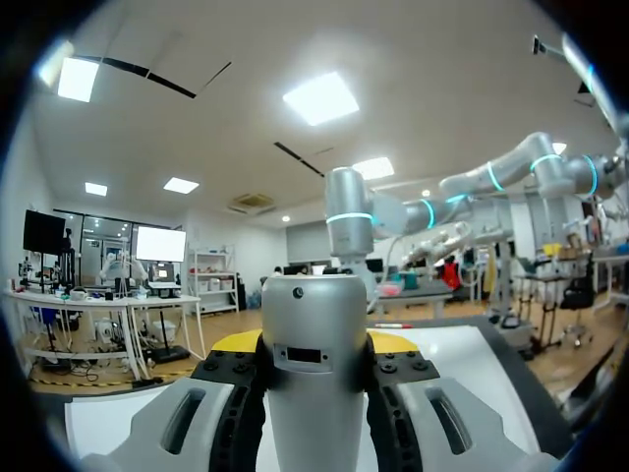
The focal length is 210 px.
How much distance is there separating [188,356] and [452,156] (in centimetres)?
474.0

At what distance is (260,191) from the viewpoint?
13.146 ft

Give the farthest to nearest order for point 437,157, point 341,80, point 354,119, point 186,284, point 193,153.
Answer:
point 186,284 → point 437,157 → point 193,153 → point 354,119 → point 341,80

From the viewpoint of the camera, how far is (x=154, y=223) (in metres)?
4.291

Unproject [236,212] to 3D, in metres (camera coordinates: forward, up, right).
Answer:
(5.102, 0.788, -2.164)

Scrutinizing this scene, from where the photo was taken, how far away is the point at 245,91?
1550 millimetres

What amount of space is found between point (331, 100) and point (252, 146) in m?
1.307

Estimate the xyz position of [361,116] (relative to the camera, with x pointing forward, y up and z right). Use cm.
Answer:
(206.4, 146.8, 48.5)

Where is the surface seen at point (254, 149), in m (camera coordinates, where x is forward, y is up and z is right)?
(2.599, 1.298, -0.909)

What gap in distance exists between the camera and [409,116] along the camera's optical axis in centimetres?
199.0

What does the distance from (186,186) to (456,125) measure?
4.509 metres

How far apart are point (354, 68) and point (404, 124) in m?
1.088

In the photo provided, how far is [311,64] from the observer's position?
132.0cm

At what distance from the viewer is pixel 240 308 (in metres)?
5.011

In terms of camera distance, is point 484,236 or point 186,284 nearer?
point 484,236

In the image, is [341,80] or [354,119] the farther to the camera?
[354,119]

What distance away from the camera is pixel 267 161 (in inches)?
116.13

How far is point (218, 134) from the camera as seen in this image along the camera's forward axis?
6.950ft

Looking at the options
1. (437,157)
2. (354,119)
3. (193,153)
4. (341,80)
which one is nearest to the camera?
(341,80)

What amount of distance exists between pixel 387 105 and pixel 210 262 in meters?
5.027

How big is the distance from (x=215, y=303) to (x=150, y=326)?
2634 millimetres

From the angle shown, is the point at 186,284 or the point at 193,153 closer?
the point at 193,153

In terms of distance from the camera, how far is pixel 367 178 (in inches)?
146.10
